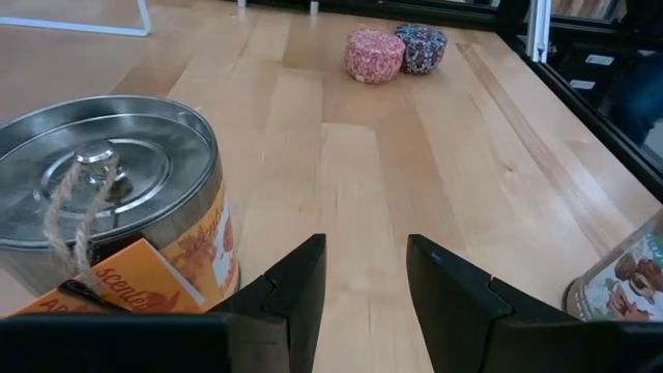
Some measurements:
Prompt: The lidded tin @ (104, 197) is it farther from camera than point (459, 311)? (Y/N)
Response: Y

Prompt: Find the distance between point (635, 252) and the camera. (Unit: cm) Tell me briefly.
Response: The distance between the lens and point (635, 252) is 16.2 centimeters.

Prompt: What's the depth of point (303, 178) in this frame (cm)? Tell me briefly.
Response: Relative to the camera, point (303, 178) sits at a depth of 24.7 centimeters.

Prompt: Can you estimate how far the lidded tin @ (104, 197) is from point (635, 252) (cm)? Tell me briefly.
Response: Straight-line distance, point (635, 252) to the lidded tin @ (104, 197): 22.6 centimeters.

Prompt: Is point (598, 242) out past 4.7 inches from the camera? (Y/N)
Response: Y

